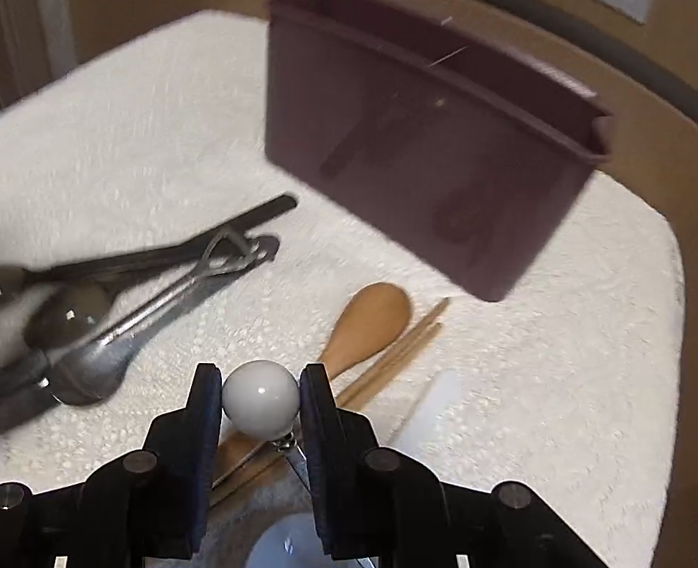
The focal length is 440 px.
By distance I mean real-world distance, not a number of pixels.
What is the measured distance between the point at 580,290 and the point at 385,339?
147mm

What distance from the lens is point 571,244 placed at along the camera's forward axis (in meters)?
0.286

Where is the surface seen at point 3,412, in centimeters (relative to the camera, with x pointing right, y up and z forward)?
(-13.9, -5.7, 13.6)

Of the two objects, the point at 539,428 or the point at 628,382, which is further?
the point at 628,382

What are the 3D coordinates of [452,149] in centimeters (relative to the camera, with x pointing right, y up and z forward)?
(4.9, 5.9, 19.0)

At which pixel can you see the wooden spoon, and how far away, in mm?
[366,320], 207 mm

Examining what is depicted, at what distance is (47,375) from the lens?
0.157 meters

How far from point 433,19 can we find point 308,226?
14.4 centimetres

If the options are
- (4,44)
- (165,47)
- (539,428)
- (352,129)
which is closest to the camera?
(539,428)

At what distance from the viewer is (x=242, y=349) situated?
0.190 metres

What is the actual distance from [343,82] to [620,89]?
28.8 cm

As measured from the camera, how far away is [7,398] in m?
0.140

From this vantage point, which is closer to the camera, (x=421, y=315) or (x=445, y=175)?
(x=445, y=175)

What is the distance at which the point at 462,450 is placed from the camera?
183mm

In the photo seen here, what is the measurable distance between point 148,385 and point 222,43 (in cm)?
35.2

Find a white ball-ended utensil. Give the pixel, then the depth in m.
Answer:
(261, 395), 0.111 m

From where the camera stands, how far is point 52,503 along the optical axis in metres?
0.061

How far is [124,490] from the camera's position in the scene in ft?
0.212

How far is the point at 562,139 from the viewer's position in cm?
15.9
